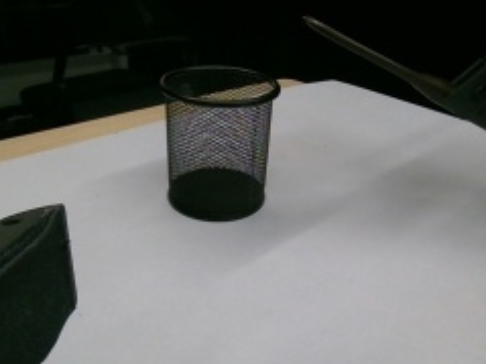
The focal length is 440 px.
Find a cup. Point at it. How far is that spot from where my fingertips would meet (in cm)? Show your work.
Where the fingertips would meet: at (295, 229), depth ≈ 11.2 cm
Cup: at (218, 141), depth ≈ 31.5 cm
Forward = object depth - fingertip depth = 31.5 - 11.2 = 20.3 cm
Right of the fingertips ≈ -3.7 cm
Down from the fingertips ≈ -5.9 cm
Straight-line distance = √(forward² + right² + down²) = √(20.3² + (-3.7)² + (-5.9)²) = 21.5 cm
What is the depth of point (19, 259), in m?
0.07
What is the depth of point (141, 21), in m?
1.03
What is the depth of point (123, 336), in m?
0.25
